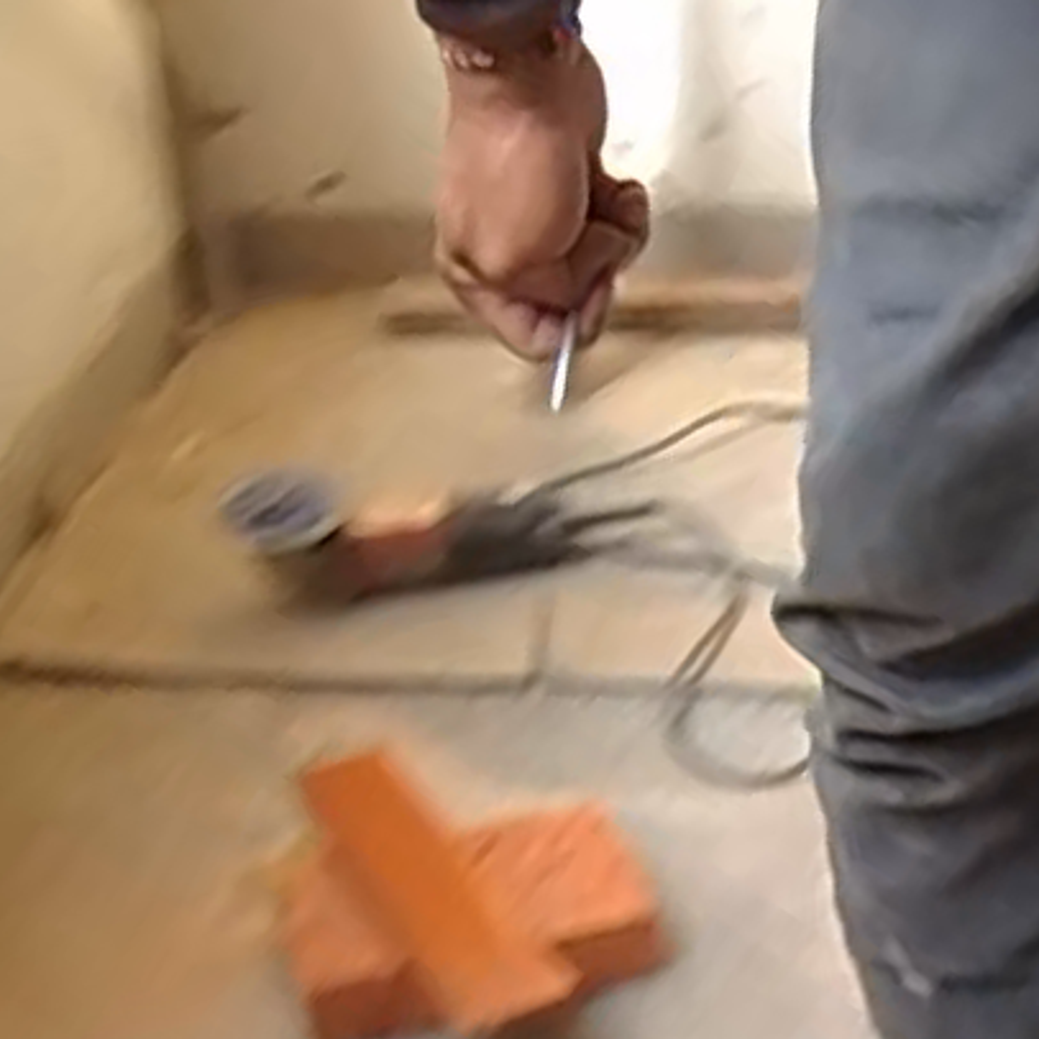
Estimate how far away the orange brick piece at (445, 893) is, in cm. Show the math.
Endpoints: (312, 764), (527, 1015)
True span: about 18.1 cm
Apparent span = sqrt((527 - 312)^2 + (1015 - 764)^2) = 330 px
Focal length: about 1530 px
Distance from the camera = focal length * true span / apparent span = 1530 * 18.1 / 330 = 83.9 cm
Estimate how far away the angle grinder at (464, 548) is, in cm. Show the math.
Endpoints: (221, 515), (653, 504)
True span: about 33.8 cm
Apparent span = sqrt((653 - 221)^2 + (515 - 504)^2) = 432 px
Distance from the camera = focal length * true span / apparent span = 1530 * 33.8 / 432 = 119.7 cm
